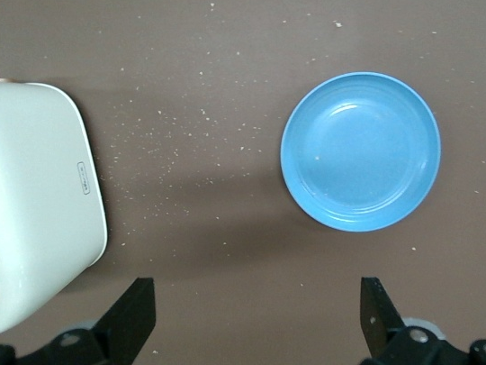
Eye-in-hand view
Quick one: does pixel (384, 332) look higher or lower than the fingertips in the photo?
Lower.
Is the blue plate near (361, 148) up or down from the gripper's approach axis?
Up.
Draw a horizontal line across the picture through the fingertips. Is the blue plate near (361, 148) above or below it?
Above.
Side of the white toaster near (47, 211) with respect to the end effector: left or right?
Left.
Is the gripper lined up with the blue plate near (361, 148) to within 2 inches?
No.
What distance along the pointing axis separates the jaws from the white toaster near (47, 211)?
15.9 centimeters.
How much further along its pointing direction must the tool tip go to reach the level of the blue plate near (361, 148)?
28.5 centimeters.
